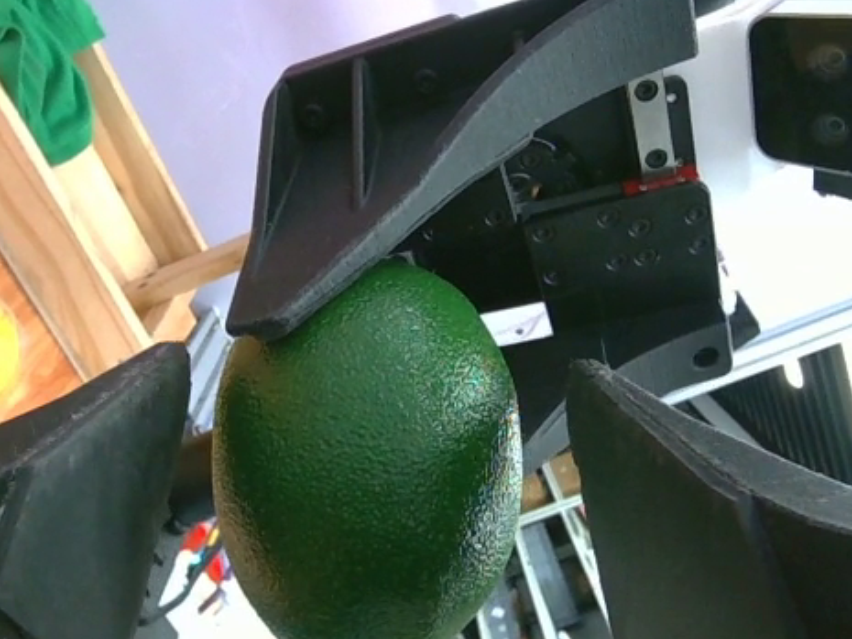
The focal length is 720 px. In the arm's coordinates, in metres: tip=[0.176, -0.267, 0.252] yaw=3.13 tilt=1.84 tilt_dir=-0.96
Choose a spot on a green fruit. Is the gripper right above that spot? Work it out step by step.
Green fruit: pixel (369, 436)
Where the gripper would land: (374, 368)
Offset right in the picture ≈ 0.002 m
Offset up in the picture ≈ -0.029 m
Picture right, in the arm's axes = (cos(yaw), sin(yaw)) = (cos(3.13), sin(3.13)) = (-1.000, 0.012)
Picture up, in the arm's axes = (-sin(yaw), cos(yaw)) = (-0.012, -1.000)
Move = offset right × picture right + offset up × picture up = 0.002 × (-1.000, 0.012) + (-0.029) × (-0.012, -1.000) = (-0.002, 0.029) m
Goal = tip + move = (0.176, -0.267) + (-0.002, 0.029) = (0.174, -0.238) m
Length of the move = √((-0.002)² + 0.029²) = 0.029 m
Lined up (within 0.02 m)? 0.029 ≥ 0.02, so no
